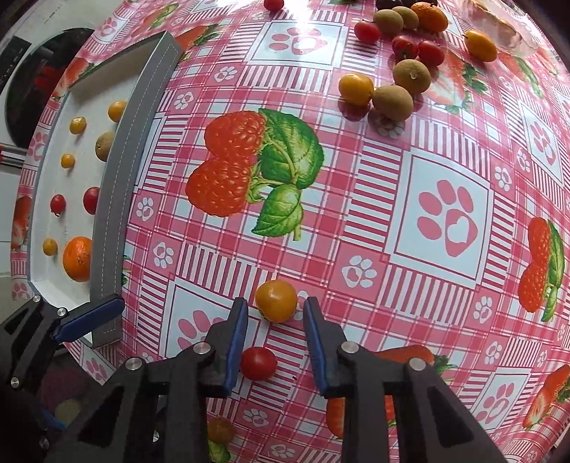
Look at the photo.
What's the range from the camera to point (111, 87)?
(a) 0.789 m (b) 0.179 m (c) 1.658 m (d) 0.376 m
(b) 0.179 m
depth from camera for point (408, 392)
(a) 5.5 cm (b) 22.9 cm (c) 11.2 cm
(a) 5.5 cm
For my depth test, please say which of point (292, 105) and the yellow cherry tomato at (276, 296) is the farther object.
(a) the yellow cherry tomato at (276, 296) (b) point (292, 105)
(b) point (292, 105)
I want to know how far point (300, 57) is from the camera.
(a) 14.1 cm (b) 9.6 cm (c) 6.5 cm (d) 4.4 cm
(a) 14.1 cm
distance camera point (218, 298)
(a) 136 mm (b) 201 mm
(a) 136 mm
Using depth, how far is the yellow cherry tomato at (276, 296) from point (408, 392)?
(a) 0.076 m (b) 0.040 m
(a) 0.076 m
